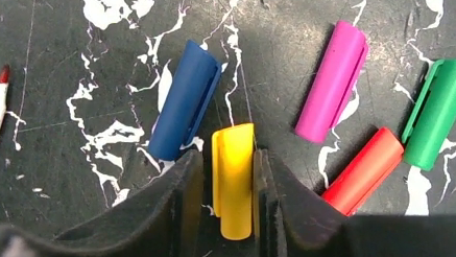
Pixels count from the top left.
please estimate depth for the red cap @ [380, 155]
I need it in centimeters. 14.4
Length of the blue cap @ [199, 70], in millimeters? 40
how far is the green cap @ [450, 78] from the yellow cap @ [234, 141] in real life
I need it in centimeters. 7.8
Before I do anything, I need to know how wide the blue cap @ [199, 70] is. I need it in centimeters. 1.4
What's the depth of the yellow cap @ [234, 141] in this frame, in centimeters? 14.1
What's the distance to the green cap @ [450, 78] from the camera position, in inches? 5.6
